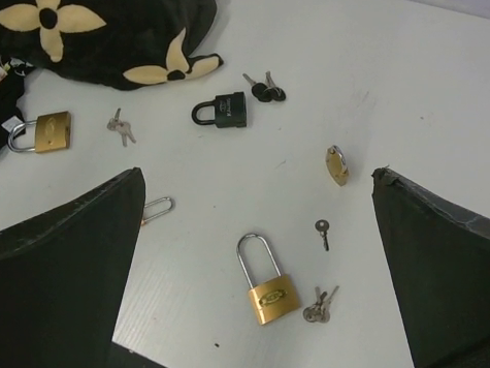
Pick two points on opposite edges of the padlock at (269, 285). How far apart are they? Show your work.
Actual span ≈ 11.6 cm
Edge pixels: (249, 233), (281, 316)
Span in the image = √((281 - 249)² + (316 - 233)²) = 89 px
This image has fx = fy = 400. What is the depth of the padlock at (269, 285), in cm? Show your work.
Depth = focal length × actual span / span in the image = 400 × 11.6 / 89 = 52.1 cm
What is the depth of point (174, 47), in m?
0.631
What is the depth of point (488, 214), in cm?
56.1
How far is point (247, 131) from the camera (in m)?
0.641
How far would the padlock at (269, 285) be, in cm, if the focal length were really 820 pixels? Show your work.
Depth = focal length × actual span / span in the image = 820 × 11.6 / 89 = 106.9 cm
